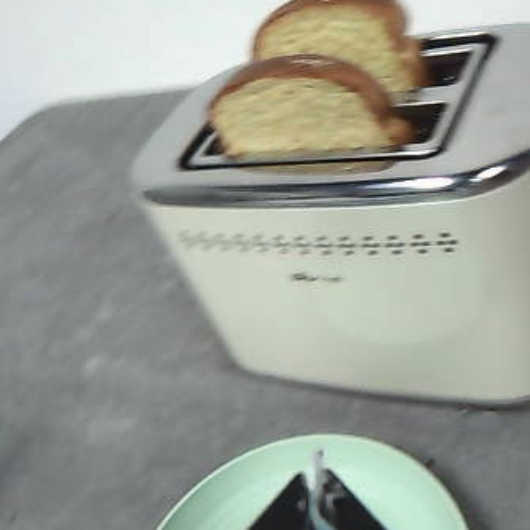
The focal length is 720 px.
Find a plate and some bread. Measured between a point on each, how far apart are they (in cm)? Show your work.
Plate: at (407, 506), depth ~ 41.6 cm
Bread: at (304, 114), depth ~ 36.8 cm
Gap in the image plane ~ 21.9 cm
Depth gap = 41.6 - 36.8 = 4.8 cm
Distance = sqrt(gap in the image plane**2 + depth gap**2) = sqrt(21.9**2 + 4.8**2) = 22.4 cm
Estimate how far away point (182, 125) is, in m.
0.449
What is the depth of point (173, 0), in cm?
87.4
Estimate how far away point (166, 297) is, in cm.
64.8
